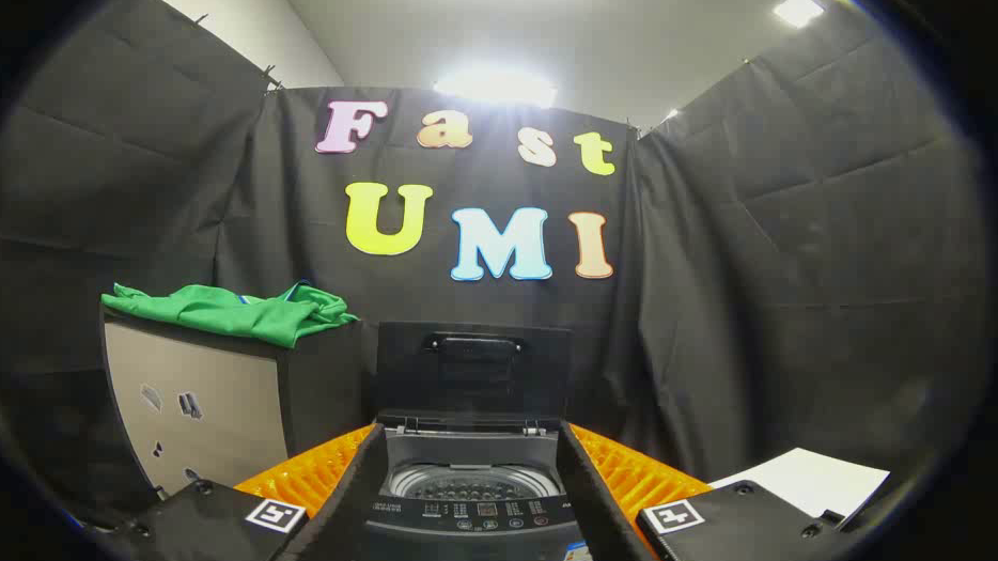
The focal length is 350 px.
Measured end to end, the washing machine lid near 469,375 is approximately 36 cm.
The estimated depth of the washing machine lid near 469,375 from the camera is 62 cm.
